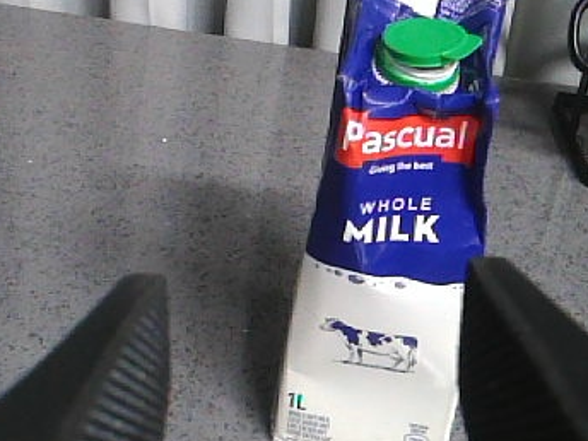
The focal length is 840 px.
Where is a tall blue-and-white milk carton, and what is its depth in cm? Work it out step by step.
Position in the image: (393, 250)
Endpoints: (313, 208), (483, 238)
Span in pixels = sqrt((483 - 313)^2 + (238 - 208)^2) = 173 px
True span: about 6.4 cm
Depth = focal length * true span / span in pixels = 840 * 6.4 / 173 = 31.1 cm
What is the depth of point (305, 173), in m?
0.574
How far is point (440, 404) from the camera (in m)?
0.344
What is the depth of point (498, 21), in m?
0.313
